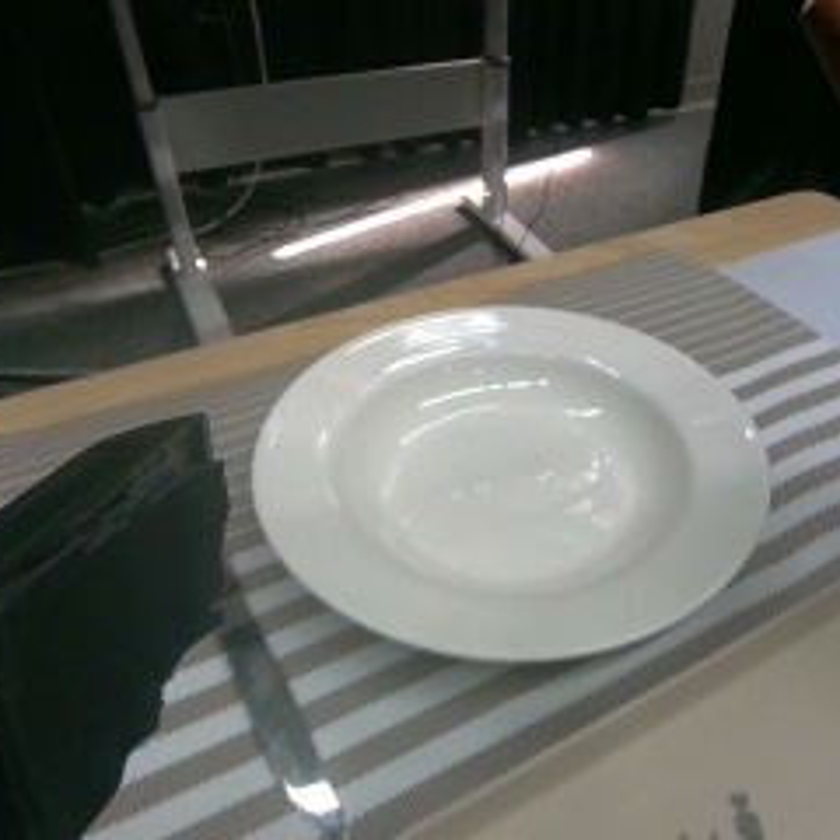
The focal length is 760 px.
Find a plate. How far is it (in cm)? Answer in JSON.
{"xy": [512, 463], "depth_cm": 35.4}
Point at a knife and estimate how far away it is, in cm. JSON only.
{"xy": [281, 729], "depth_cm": 25.5}
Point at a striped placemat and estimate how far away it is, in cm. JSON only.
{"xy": [425, 722], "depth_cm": 26.1}
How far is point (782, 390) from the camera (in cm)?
41.5
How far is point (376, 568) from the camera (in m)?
0.279
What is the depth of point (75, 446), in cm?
36.9
